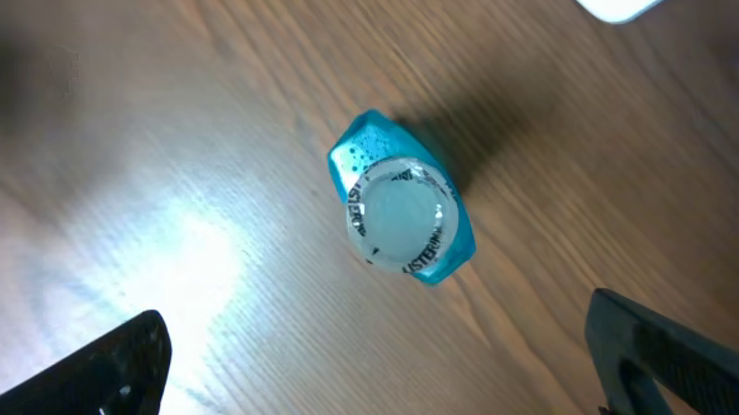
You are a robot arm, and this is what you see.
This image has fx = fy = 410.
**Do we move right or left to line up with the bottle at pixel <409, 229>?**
My answer: right.

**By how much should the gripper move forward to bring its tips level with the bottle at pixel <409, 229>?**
23 millimeters.

